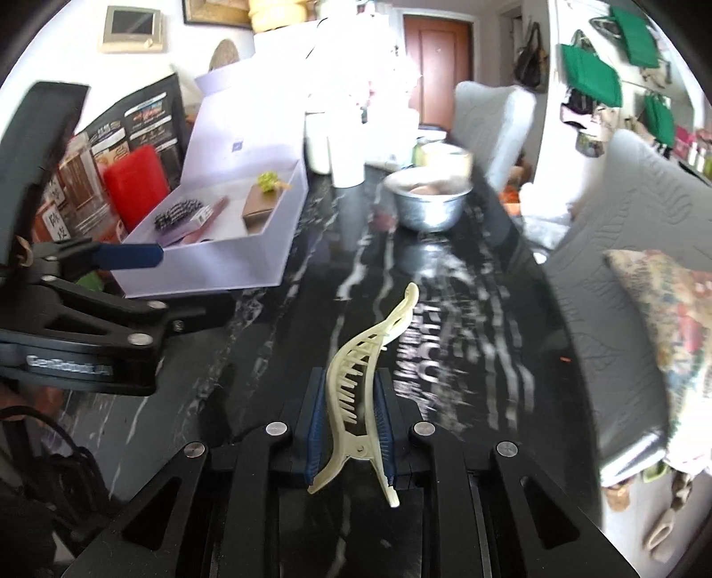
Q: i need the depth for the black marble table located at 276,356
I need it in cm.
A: 20cm from the camera.
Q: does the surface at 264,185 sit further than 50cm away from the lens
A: no
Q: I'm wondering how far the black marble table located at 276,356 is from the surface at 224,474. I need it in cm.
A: Looks like 14cm.
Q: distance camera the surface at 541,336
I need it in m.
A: It's 0.19m away.
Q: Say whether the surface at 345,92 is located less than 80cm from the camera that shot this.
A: yes
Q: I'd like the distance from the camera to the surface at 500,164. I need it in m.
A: Roughly 0.45m from the viewpoint.
